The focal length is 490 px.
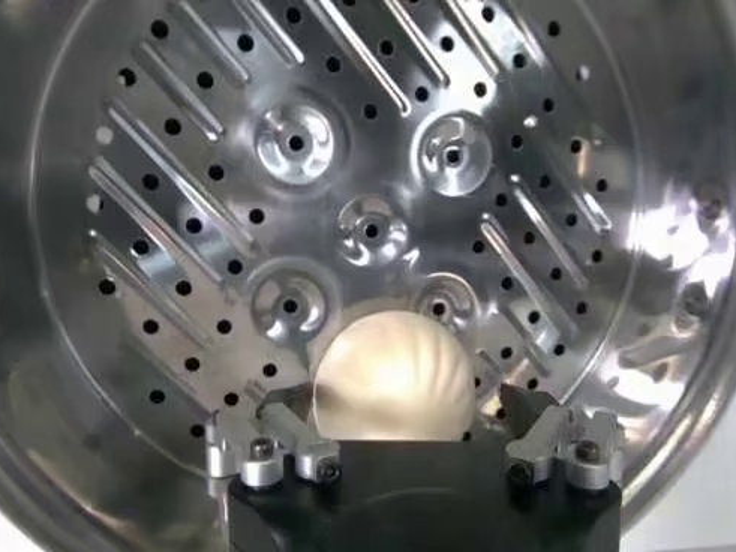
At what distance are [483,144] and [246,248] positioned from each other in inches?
4.68

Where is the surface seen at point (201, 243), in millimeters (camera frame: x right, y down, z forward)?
(-73, -14, 217)

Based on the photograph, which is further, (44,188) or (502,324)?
(502,324)

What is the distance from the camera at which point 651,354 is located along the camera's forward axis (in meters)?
0.227

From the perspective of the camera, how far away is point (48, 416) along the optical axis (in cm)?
18.2

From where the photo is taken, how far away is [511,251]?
242 mm

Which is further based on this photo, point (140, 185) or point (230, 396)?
point (230, 396)

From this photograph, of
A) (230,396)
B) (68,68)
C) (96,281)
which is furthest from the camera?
(230,396)

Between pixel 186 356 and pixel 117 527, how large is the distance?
0.242 ft

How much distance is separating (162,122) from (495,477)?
0.184 m

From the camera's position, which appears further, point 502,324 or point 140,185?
point 502,324

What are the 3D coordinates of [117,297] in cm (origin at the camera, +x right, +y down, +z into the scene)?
(-10.9, 0.9, 21.6)

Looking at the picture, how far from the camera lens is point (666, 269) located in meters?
0.231

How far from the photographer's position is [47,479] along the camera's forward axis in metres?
0.163

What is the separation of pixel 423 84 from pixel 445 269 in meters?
0.085

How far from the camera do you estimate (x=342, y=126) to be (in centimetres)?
21.6

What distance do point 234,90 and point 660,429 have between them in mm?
228

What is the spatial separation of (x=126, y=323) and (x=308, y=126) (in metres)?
0.117

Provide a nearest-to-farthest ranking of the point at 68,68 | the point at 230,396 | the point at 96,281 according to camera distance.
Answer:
the point at 68,68, the point at 96,281, the point at 230,396

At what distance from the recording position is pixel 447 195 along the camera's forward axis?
0.756 ft

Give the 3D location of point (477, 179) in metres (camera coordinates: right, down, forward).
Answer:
(0.052, -0.046, 0.231)

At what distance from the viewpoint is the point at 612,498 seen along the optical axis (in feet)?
0.451

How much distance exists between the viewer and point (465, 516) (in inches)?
5.04
